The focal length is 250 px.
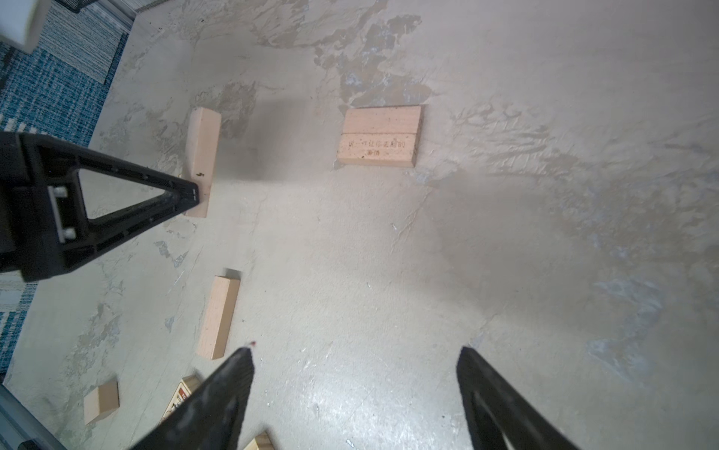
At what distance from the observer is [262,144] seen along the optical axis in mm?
313

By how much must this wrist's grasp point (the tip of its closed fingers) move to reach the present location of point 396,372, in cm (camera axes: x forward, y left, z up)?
(10.6, -3.3, -6.1)

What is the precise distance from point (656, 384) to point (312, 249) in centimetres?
24.9

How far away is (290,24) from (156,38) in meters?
0.34

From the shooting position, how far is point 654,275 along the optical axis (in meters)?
0.16

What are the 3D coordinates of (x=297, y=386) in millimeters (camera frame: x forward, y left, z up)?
(228, 52, -139)

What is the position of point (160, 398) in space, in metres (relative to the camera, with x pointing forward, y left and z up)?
(0.285, 0.220, -0.187)

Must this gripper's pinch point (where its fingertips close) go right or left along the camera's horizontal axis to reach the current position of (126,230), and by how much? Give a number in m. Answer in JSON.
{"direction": "left", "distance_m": 0.138}

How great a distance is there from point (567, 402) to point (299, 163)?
0.28 meters

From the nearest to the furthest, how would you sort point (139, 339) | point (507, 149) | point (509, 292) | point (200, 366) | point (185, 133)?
point (509, 292) → point (507, 149) → point (200, 366) → point (139, 339) → point (185, 133)

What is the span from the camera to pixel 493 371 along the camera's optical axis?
0.08 metres

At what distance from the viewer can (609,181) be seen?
0.17m

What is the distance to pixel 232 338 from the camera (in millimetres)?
266

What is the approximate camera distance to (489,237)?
19.5 cm

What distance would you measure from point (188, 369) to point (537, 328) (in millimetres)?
337

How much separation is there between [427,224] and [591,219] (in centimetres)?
11.0

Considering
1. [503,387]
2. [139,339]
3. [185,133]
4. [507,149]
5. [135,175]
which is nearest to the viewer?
[503,387]

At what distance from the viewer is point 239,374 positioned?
0.09 m

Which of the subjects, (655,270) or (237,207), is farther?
(237,207)

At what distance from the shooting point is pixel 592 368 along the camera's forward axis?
0.517ft

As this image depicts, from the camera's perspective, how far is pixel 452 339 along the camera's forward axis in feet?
0.62

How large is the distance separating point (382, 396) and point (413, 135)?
7.98 inches

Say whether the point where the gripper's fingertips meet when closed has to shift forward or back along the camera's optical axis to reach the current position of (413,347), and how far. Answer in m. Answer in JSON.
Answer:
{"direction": "forward", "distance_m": 0.105}

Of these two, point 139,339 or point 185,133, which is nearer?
point 139,339

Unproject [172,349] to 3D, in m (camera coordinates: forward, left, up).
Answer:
(0.295, 0.213, -0.140)

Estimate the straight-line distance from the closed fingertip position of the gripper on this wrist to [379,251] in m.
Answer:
0.14

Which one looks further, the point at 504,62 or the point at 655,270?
the point at 504,62
